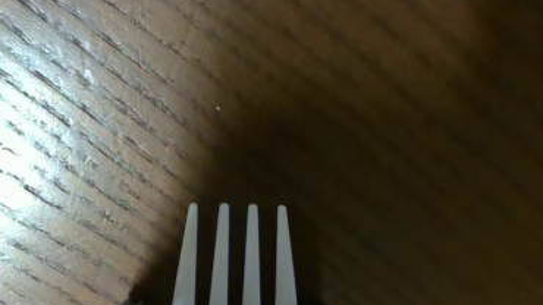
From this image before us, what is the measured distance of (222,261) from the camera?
0.275 ft

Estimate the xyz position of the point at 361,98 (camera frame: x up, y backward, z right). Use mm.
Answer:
(9, -79, 14)

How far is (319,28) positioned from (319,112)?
13 mm

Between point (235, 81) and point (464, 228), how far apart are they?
0.166ft

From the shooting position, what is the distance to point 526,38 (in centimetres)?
7.8

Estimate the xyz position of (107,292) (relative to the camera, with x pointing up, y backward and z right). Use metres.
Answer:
(-0.028, -0.091, -0.032)

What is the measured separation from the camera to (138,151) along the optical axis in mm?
79

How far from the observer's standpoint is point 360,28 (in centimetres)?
7.5

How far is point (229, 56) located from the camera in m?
0.074

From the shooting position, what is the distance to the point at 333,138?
0.082 m

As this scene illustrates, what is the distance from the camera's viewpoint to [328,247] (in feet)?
0.297

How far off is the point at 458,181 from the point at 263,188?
34 millimetres

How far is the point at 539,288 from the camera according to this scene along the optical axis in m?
0.099

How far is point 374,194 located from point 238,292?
0.100 feet

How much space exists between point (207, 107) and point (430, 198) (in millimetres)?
43

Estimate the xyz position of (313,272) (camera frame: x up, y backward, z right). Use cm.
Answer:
(-2.3, -9.3, 0.8)

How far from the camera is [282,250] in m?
0.086

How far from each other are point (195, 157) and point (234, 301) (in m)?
0.028
